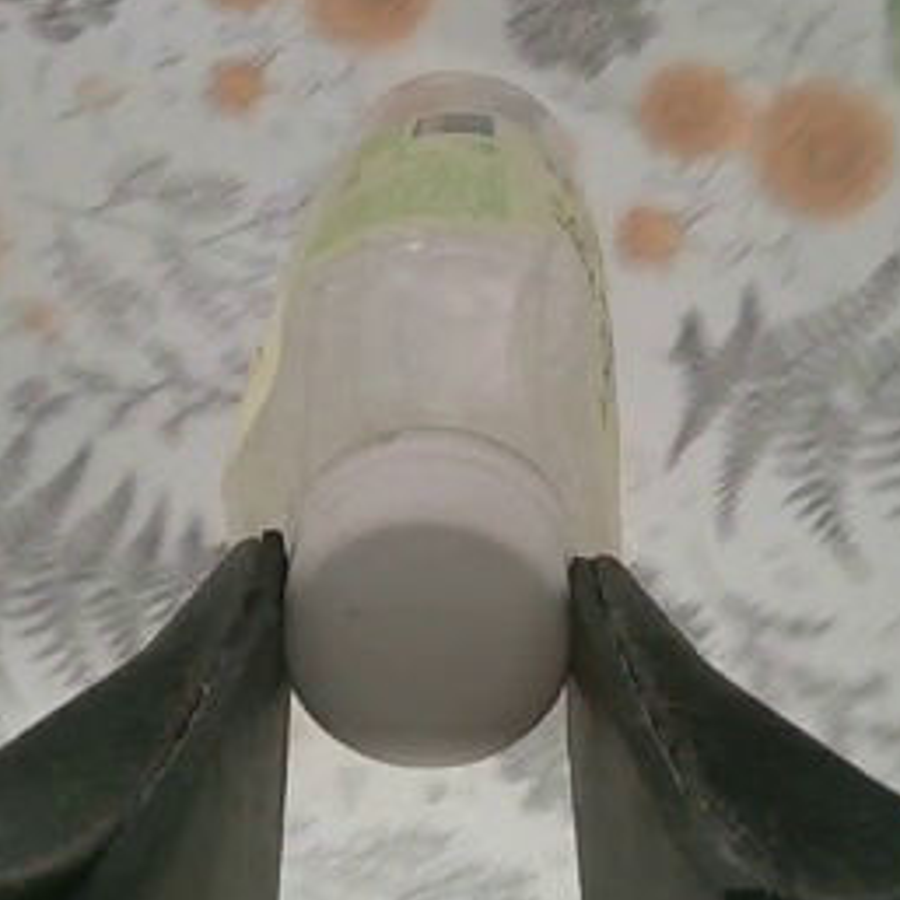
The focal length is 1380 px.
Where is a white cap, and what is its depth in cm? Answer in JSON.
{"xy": [425, 534], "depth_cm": 13.5}
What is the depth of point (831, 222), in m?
0.410
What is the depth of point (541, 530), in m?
0.139
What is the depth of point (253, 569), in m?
0.139
